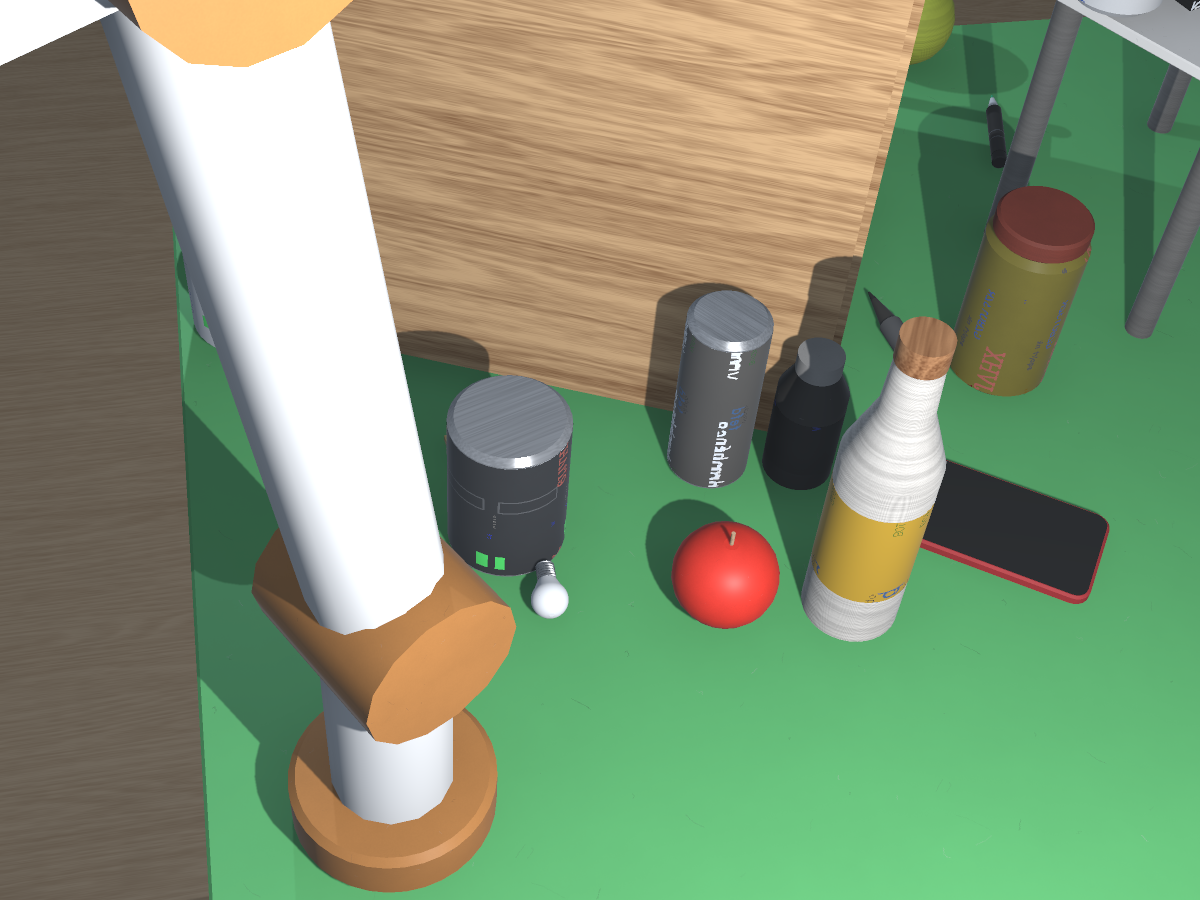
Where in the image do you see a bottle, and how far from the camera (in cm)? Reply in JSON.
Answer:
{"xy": [882, 492], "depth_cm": 89.7}

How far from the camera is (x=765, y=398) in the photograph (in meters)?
1.089

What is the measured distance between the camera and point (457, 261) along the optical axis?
1062 mm

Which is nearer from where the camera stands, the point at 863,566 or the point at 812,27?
the point at 812,27

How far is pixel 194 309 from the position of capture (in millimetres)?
1114

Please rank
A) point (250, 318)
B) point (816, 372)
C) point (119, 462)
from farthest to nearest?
point (119, 462) > point (816, 372) > point (250, 318)

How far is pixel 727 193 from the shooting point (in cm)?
97.2

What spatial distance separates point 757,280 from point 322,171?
530 mm

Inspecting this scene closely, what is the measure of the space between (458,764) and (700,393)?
0.904 feet

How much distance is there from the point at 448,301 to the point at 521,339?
5.5cm

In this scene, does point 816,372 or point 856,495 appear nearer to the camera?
point 856,495

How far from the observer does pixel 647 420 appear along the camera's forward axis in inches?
43.74

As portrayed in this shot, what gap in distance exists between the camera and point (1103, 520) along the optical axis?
106.7 cm

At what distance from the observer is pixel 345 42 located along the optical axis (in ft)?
3.134

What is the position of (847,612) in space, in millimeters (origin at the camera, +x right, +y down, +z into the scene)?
(148, 97, 980)

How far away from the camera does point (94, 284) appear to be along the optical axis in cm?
246.7

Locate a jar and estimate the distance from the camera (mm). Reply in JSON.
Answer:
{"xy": [1021, 289], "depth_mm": 1068}

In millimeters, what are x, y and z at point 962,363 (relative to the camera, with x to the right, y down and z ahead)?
(252, -60, 1140)

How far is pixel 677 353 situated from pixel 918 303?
0.229 meters
